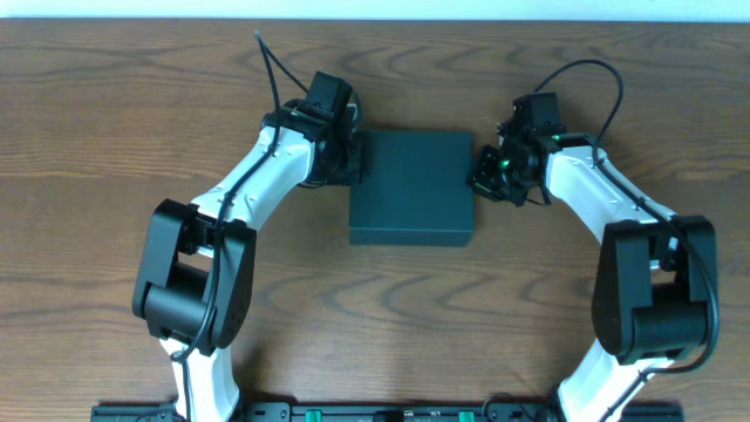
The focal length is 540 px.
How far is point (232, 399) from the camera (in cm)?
67.3
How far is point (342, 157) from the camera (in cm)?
78.7
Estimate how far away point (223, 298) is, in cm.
47.8
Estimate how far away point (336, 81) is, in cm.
70.5
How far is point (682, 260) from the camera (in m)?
0.51
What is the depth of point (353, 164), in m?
0.81
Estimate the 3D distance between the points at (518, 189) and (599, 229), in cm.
25.4
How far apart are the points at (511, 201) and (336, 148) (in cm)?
28.9
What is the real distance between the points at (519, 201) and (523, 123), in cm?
14.2
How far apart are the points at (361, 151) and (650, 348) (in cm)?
47.4
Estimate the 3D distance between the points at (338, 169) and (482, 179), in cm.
22.1
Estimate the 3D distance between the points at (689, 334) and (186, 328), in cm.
45.7
